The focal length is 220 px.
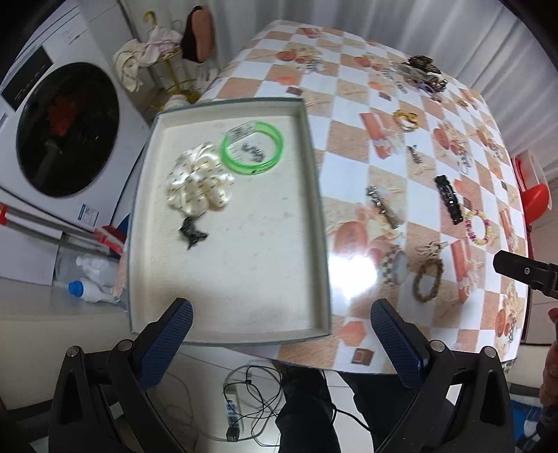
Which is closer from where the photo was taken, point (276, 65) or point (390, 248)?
point (390, 248)

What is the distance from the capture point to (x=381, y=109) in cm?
29.8

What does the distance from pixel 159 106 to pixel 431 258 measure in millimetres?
1448

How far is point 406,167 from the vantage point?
0.885 ft

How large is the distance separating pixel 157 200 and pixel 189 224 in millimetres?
69

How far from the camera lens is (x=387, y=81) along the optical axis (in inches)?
12.81

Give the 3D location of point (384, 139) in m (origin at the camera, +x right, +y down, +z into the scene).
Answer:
(0.159, -0.152, 0.280)

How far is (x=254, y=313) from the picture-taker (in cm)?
21.5

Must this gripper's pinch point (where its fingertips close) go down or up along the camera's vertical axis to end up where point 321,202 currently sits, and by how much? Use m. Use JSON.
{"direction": "up", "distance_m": 0.071}

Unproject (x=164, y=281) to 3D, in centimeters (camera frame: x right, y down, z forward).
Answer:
(-13.4, 4.9, 21.7)

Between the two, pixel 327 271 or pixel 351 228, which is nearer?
pixel 327 271

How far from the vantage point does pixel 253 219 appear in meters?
0.236

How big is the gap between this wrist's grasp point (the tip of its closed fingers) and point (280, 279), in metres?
0.094

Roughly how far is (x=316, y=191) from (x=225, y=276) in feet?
0.433

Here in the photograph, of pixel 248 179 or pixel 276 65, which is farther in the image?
pixel 276 65

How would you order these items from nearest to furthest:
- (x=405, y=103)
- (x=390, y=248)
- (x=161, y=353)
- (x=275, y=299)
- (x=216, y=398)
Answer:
(x=161, y=353)
(x=275, y=299)
(x=390, y=248)
(x=405, y=103)
(x=216, y=398)

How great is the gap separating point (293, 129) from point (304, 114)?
1.25 inches

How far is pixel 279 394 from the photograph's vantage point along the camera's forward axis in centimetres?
67.6

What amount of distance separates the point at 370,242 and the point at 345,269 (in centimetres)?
4.6

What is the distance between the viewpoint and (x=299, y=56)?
1.075ft

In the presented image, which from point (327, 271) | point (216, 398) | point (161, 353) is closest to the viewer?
point (161, 353)

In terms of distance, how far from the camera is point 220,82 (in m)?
0.297

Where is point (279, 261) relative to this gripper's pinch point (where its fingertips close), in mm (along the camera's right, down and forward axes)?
(-2, -10, 97)

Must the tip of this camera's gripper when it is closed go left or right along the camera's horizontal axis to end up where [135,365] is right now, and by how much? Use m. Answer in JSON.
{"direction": "left", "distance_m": 0.053}

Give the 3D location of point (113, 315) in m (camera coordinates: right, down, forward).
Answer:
(-0.614, 0.283, 0.569)

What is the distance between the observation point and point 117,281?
0.726 ft

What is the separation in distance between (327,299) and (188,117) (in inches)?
11.80
